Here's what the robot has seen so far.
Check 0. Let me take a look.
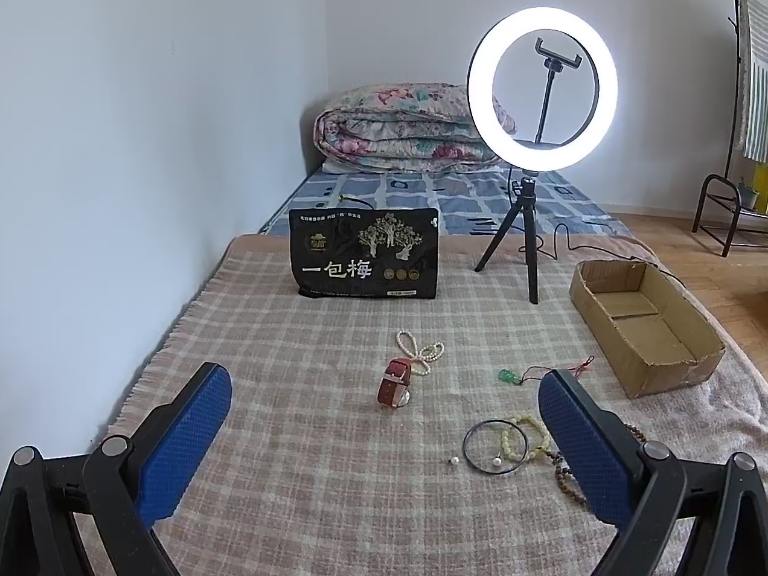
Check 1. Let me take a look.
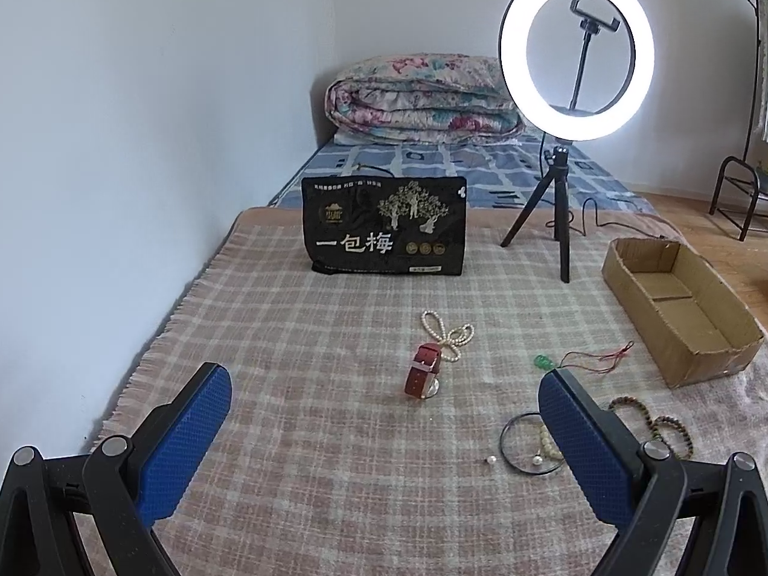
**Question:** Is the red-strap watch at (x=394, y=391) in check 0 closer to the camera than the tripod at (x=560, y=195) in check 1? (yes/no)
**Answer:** Yes.

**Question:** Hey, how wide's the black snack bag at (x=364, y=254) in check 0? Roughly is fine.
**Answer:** 14 cm.

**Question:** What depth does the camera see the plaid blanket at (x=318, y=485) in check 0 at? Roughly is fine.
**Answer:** 32 cm.

